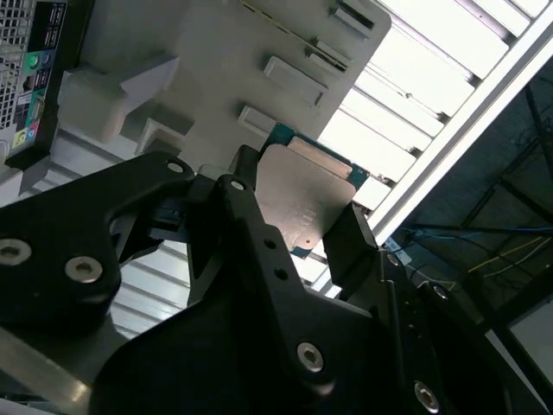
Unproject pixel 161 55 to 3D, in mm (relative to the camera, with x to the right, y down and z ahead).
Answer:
(-94, -123, 279)

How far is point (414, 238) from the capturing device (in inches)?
52.98

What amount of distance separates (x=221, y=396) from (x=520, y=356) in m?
1.441

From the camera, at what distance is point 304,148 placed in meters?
0.133

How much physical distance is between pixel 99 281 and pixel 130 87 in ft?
0.562

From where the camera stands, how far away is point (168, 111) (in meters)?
0.313

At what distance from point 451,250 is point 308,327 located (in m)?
1.506

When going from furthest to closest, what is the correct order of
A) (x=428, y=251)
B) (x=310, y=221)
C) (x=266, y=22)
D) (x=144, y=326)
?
1. (x=428, y=251)
2. (x=144, y=326)
3. (x=266, y=22)
4. (x=310, y=221)

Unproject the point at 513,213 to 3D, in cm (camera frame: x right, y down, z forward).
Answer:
(91.3, 2.8, 129.5)

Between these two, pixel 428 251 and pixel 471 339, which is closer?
pixel 471 339

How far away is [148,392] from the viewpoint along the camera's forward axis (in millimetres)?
52

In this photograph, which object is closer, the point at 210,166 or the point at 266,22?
the point at 210,166

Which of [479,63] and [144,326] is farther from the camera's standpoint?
[144,326]

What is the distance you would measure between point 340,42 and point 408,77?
0.238 ft

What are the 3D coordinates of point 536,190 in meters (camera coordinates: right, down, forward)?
(0.963, -0.056, 1.247)

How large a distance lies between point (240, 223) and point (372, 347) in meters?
0.044

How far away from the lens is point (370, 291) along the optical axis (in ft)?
0.342

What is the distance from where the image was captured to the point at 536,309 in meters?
1.130

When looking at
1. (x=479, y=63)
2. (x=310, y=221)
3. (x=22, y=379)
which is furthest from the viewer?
(x=479, y=63)

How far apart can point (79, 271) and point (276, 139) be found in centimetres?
8.8

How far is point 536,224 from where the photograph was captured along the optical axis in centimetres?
131.8

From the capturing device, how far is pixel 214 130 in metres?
0.322

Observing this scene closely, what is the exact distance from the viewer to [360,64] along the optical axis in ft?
0.962
